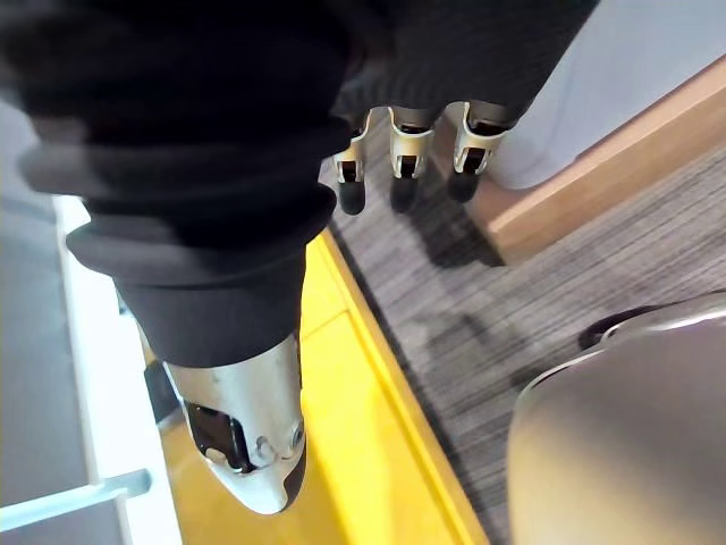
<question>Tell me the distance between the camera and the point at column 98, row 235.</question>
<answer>5.0cm</answer>
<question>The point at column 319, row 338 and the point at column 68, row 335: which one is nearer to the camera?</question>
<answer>the point at column 319, row 338</answer>
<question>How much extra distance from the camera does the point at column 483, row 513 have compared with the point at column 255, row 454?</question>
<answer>45.8cm</answer>
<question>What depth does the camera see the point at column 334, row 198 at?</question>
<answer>6.9cm</answer>
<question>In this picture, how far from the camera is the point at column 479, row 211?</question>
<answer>43.7cm</answer>
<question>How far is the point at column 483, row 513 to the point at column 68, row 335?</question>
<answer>103.8cm</answer>
